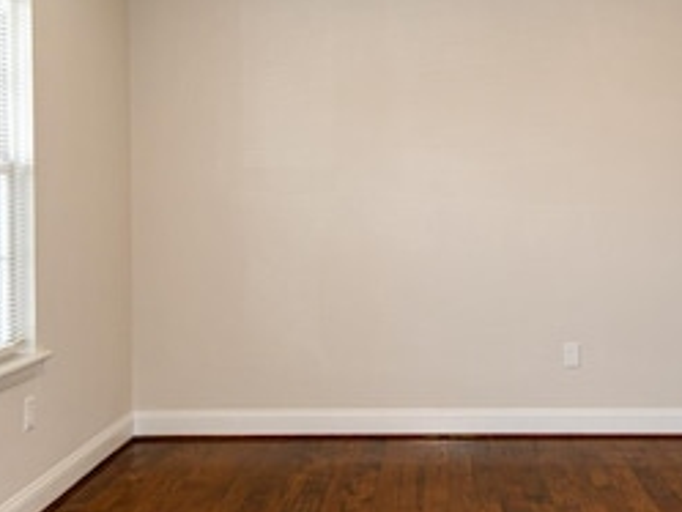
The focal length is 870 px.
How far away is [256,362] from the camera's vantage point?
4.73m

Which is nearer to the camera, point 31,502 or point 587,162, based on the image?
point 31,502

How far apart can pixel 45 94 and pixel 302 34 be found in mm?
1447

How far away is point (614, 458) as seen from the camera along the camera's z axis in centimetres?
419

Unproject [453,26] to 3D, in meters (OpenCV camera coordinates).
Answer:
(0.61, -1.22, 4.50)

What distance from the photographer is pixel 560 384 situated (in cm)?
455

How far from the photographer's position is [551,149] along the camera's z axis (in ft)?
14.7

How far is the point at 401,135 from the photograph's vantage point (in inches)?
180

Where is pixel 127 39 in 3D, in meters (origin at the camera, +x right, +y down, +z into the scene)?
(-1.10, -1.14, 4.64)

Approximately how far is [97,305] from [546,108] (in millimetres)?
2467

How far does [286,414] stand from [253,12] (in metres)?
2.15

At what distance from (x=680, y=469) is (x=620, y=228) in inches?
49.2

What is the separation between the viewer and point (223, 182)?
468 centimetres

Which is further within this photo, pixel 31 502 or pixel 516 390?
pixel 516 390

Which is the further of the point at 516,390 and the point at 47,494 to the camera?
the point at 516,390

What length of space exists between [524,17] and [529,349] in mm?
1754

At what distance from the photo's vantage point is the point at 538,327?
4.54 metres

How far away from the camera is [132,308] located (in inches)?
187

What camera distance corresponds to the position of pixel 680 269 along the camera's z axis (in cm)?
443

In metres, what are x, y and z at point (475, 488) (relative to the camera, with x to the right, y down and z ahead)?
(0.61, 1.02, 3.82)

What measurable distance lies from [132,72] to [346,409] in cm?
212
